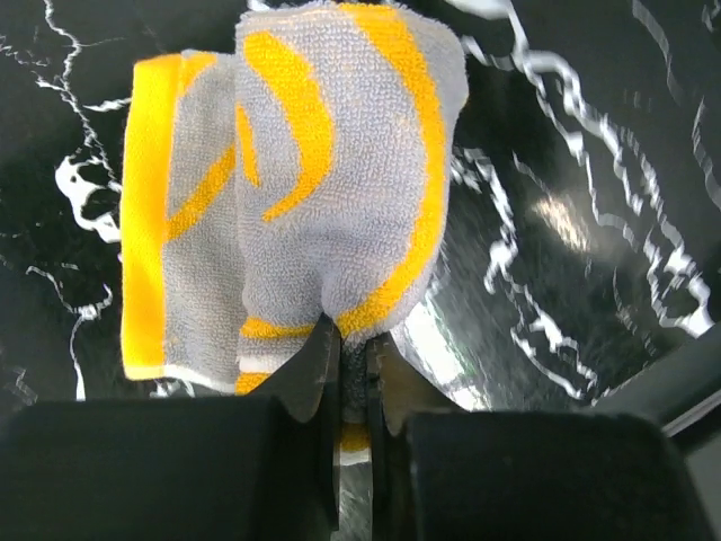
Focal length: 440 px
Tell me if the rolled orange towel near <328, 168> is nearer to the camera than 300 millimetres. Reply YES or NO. YES
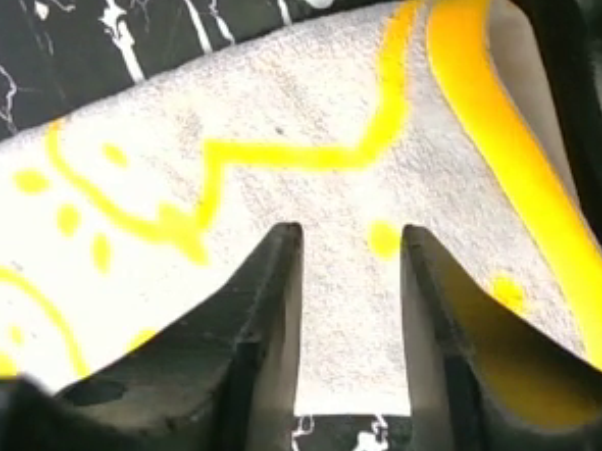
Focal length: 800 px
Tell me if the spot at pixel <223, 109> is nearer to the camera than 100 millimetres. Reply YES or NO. NO
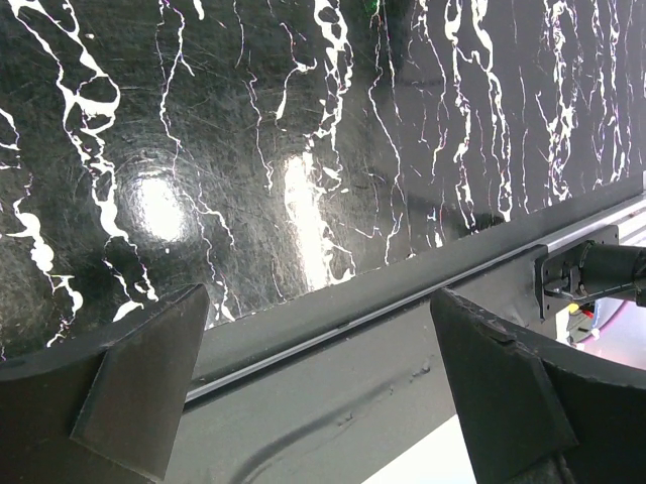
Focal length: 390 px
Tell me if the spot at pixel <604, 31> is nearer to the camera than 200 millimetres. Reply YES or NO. NO
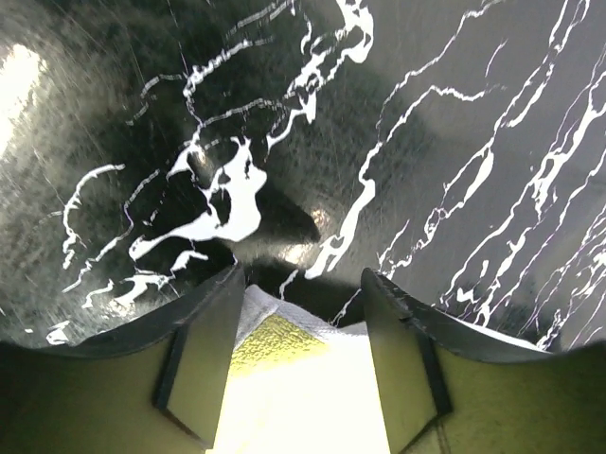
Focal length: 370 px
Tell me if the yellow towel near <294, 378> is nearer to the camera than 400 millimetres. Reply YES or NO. YES
